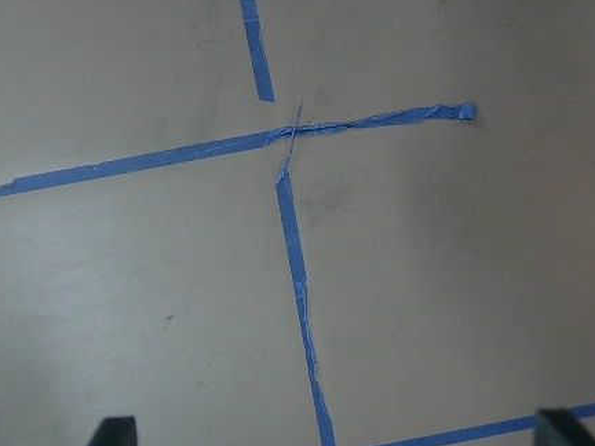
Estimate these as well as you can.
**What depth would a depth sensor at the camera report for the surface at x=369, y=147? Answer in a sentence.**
Its depth is about 42.7 centimetres.

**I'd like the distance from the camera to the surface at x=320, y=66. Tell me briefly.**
Around 41.4 centimetres.

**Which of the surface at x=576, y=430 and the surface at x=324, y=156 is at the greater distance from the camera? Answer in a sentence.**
My answer is the surface at x=324, y=156.

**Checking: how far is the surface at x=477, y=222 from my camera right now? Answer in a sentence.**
I'd estimate 44.1 centimetres.

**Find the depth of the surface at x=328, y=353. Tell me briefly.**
Approximately 45.3 centimetres.

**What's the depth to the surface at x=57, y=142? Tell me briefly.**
41.3 centimetres or so.

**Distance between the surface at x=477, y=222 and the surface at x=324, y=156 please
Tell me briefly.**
Close to 11.5 centimetres.

